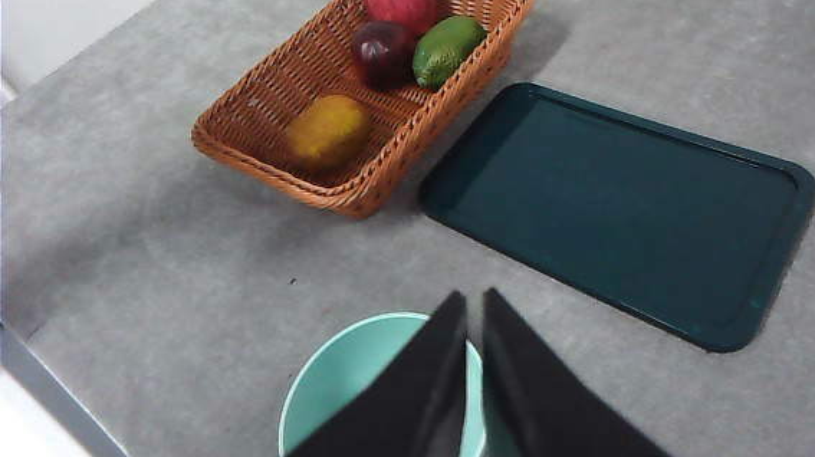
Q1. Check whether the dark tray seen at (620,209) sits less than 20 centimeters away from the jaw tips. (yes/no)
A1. no

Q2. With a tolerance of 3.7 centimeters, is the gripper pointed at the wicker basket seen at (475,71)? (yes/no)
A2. no

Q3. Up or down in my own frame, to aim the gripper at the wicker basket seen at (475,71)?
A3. down

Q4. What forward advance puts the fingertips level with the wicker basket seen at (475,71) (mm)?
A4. 417 millimeters

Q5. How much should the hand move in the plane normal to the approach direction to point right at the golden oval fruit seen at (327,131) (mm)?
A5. 118 millimeters left, 100 millimeters down

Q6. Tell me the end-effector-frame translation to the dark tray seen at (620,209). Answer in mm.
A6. 110 millimeters right, 138 millimeters down, 329 millimeters forward

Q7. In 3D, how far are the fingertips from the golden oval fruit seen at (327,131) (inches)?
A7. 16.7 inches

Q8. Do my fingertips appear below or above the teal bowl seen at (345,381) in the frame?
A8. above

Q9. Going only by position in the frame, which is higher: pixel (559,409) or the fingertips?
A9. the fingertips

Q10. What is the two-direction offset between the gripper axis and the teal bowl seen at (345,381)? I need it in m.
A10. 0.078 meters left, 0.201 meters down

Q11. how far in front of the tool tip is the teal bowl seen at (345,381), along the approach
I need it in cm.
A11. 21.8 centimeters

